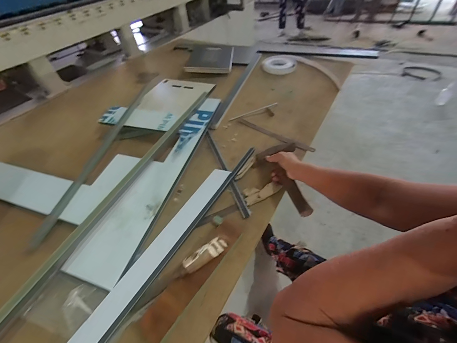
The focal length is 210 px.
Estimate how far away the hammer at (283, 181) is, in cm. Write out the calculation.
Opposite edges: (283, 143), (302, 217)
Real size across the line of sight ≈ 21.7 cm
Size in the image = √((302 - 283)² + (217 - 143)²) = 76 px
Depth = focal length · real size / size in the image = 210 · 21.7 / 76 = 60.0 cm
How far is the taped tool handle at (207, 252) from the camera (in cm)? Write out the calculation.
Opposite edges: (183, 270), (226, 241)
Real size across the line of sight ≈ 10.6 cm
Size in the image = √((226 - 183)² + (270 - 241)²) = 52 px
Depth = focal length · real size / size in the image = 210 · 10.6 / 52 = 42.8 cm
